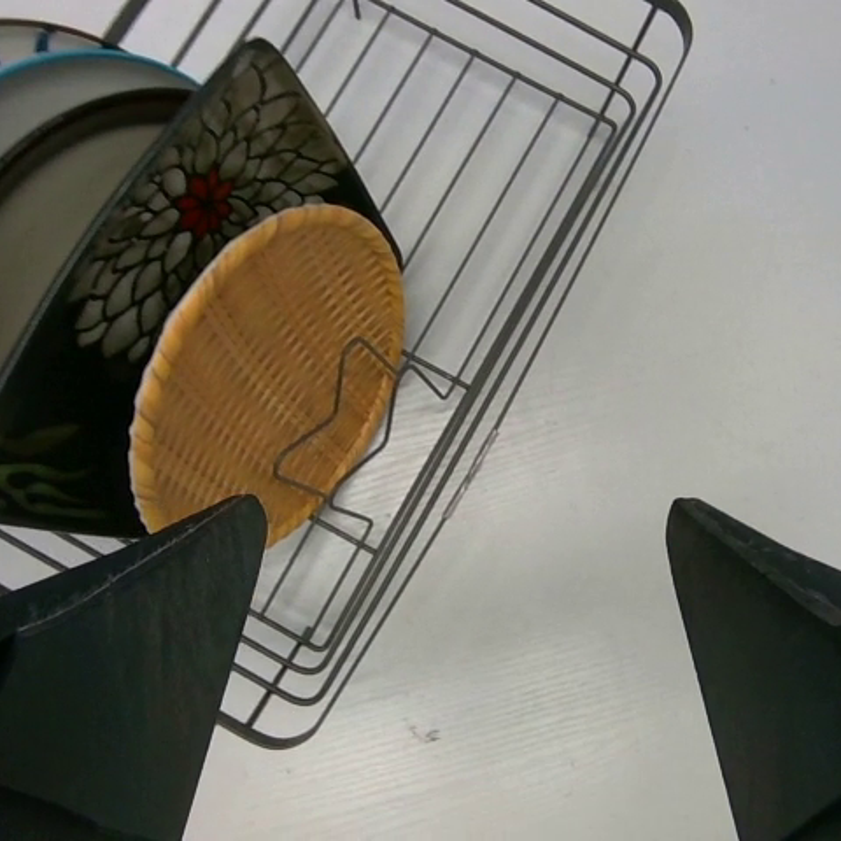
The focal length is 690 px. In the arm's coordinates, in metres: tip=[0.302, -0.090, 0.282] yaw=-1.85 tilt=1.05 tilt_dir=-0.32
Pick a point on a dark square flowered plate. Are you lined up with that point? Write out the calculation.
Dark square flowered plate: at (249, 149)
Where the gripper would land, going straight down: (456, 534)
Error right in the image ≈ -0.083 m
Error up in the image ≈ 0.146 m
Image right, in the arm's axes = (cos(yaw), sin(yaw)) = (cos(-1.85), sin(-1.85)) = (-0.276, -0.961)
Image up, in the arm's axes = (-sin(yaw), cos(yaw)) = (0.961, -0.276)
Move = error right × image right + error up × image up = -0.083 × (-0.276, -0.961) + 0.146 × (0.961, -0.276) = (0.163, 0.039) m
Goal = tip + move = (0.302, -0.090) + (0.163, 0.039) = (0.465, -0.051) m
Distance to move = √(0.163² + 0.039²) = 0.168 m
Lined up (within 0.02 m)? 0.168 ≥ 0.02, so no
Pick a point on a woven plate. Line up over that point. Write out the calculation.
Woven plate: at (239, 384)
Where the gripper would land, going straight down: (456, 534)
Error right in the image ≈ -0.096 m
Error up in the image ≈ 0.061 m
Image right, in the arm's axes = (cos(yaw), sin(yaw)) = (cos(-1.85), sin(-1.85)) = (-0.276, -0.961)
Image up, in the arm's axes = (-sin(yaw), cos(yaw)) = (0.961, -0.276)
Move = error right × image right + error up × image up = -0.096 × (-0.276, -0.961) + 0.061 × (0.961, -0.276) = (0.085, 0.075) m
Goal = tip + move = (0.302, -0.090) + (0.085, 0.075) = (0.387, -0.015) m
Distance to move = √(0.085² + 0.075²) = 0.113 m
Lined up to begin with (within 0.02 m)? 0.113 ≥ 0.02, so no
